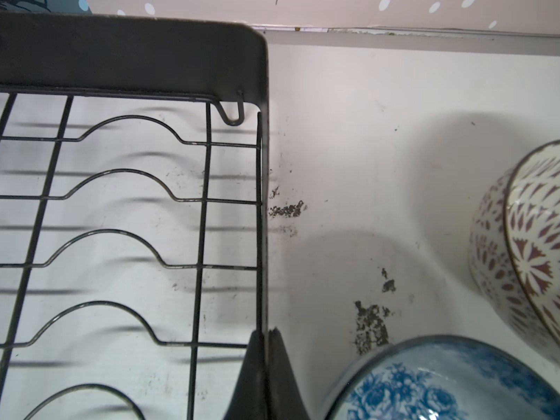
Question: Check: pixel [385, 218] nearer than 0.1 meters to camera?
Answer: No

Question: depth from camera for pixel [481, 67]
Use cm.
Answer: I'd estimate 22.0 centimeters.

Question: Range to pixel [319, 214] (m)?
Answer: Somewhere near 0.167 meters.

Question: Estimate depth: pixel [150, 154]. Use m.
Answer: Looks like 0.154 meters.

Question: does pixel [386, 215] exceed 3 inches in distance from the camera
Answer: Yes

